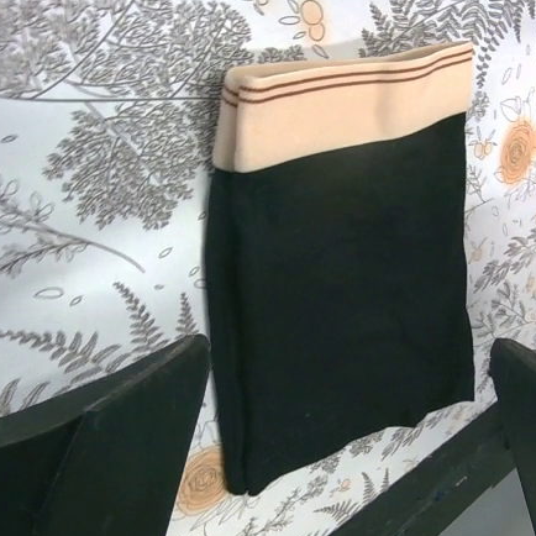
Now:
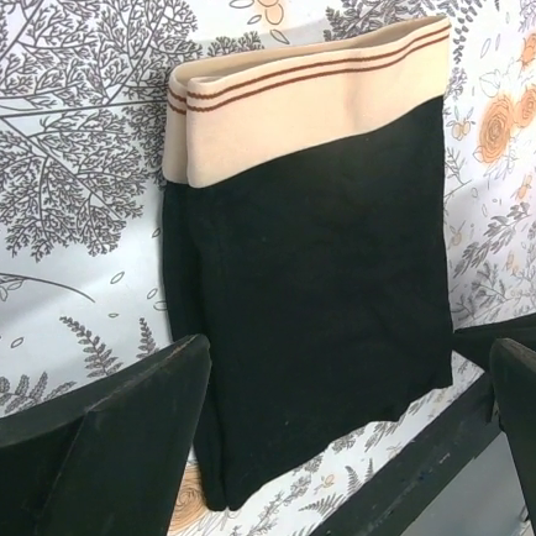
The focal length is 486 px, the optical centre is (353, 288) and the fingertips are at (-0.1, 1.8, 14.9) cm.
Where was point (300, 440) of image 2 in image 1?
[319, 435]
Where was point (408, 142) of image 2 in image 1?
[431, 153]
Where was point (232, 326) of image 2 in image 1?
[263, 311]
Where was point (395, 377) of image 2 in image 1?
[414, 383]
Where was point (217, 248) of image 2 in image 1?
[255, 234]
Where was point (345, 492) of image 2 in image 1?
[360, 500]
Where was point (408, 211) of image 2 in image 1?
[429, 219]
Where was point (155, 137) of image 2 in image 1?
[208, 130]
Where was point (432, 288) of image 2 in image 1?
[451, 297]
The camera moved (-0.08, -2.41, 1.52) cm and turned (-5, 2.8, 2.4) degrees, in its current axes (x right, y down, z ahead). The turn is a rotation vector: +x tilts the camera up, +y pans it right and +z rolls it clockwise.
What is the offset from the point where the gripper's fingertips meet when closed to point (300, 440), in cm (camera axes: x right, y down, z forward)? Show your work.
In image 1: (319, 435)
Lens distortion: small
Corrected for the turn = (319, 435) rotated by (5, -2.8, -2.4) degrees = (301, 392)
Shift in y = 392 − 440 = -48 px
Pixels from centre = 392 − 288 = 104 px
Depth = (focal length × move down − pixels from centre × move ahead) / shift = (486 × (-2.41) − 104 × 1.52) / (-48) = (-1171.26 − 158.08) / (-48) = -1329.34 / (-48) = 27.7 cm
Right of the camera = (x − centre x) × depth / focal length = (300 − 353) × 27.7 / 486 = -3.0 cm
Down from the camera = (y − centre y) × depth / focal length = (440 − 288) × 27.7 / 486 = 8.7 cm
Offset = (right, down, depth) − fingertips = (-3.0, 8.7, 27.7) − (-0.1, 1.8, 14.9) = (-2.9, 6.9, 12.8) cm
Between the fingers? no
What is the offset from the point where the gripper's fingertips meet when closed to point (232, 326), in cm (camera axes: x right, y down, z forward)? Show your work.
In image 1: (263, 311)
Lens distortion: small
Corrected for the turn = (263, 311) rotated by (5, -2.8, -2.4) degrees = (238, 273)
Shift in y = 273 − 326 = -53 px
Pixels from centre = 273 − 288 = -15 px
Depth = (focal length × move down − pixels from centre × move ahead) / shift = (486 × (-2.41) − (-15) × 1.52) / (-53) = (-1171.26 − (-22.8)) / (-53) = -1148.46 / (-53) = 21.7 cm
Right of the camera = (x − centre x) × depth / focal length = (232 − 353) × 21.7 / 486 = -5.4 cm
Down from the camera = (y − centre y) × depth / focal length = (326 − 288) × 21.7 / 486 = 1.7 cm
Offset = (right, down, depth) − fingertips = (-5.4, 1.7, 21.7) − (-0.1, 1.8, 14.9) = (-5.3, -0.1, 6.8) cm
Between the fingers? no
